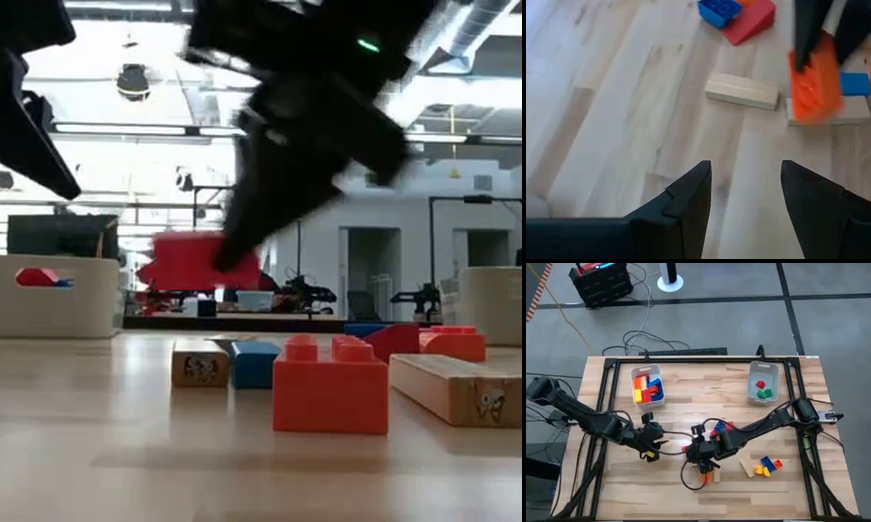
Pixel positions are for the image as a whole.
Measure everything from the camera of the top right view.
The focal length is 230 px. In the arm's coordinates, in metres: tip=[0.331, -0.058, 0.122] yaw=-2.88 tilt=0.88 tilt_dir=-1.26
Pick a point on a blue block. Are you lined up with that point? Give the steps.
Blue block: pixel (855, 85)
Going straight down, the gripper lands at: (744, 216)
Error right in the picture ≈ 0.115 m
Error up in the picture ≈ 0.115 m
Picture right, in the arm's axes = (cos(yaw), sin(yaw)) = (cos(-2.88), sin(-2.88)) = (-0.966, -0.259)
Picture up, in the arm's axes = (-sin(yaw), cos(yaw)) = (0.259, -0.966)
Move = error right * picture right + error up * picture up = 0.115 * (-0.966, -0.259) + 0.115 * (0.259, -0.966) = (-0.081, -0.141) m
Target = tip + move = (0.331, -0.058) + (-0.081, -0.141) = (0.250, -0.199) m
Length of the move = sqrt((-0.081)^2 + (-0.141)^2) = 0.163 m
Lined up (within 0.02 m)? 0.163 >= 0.02, so no
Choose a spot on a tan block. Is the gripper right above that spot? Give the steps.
Tan block: pixel (853, 110)
Going straight down, the gripper lands at: (744, 216)
Error right in the picture ≈ 0.107 m
Error up in the picture ≈ 0.087 m
Picture right, in the arm's axes = (cos(yaw), sin(yaw)) = (cos(-2.88), sin(-2.88)) = (-0.966, -0.259)
Picture up, in the arm's axes = (-sin(yaw), cos(yaw)) = (0.259, -0.966)
Move = error right * picture right + error up * picture up = 0.107 * (-0.966, -0.259) + 0.087 * (0.259, -0.966) = (-0.081, -0.112) m
Target = tip + move = (0.331, -0.058) + (-0.081, -0.112) = (0.250, -0.170) m
Length of the move = sqrt((-0.081)^2 + (-0.112)^2) = 0.138 m
Lined up (within 0.02 m)? 0.138 >= 0.02, so no
